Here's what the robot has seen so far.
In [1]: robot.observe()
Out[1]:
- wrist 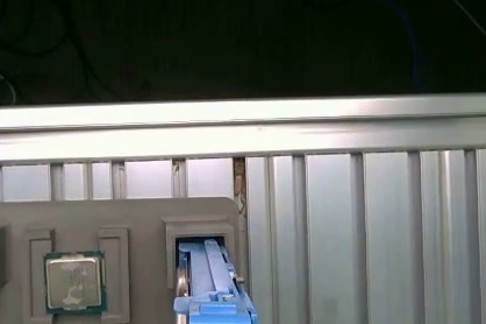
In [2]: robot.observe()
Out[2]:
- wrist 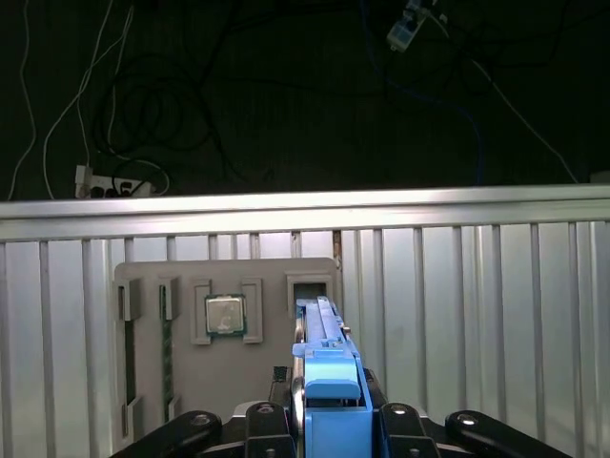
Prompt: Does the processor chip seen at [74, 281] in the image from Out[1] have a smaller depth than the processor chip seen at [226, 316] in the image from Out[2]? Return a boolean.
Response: true

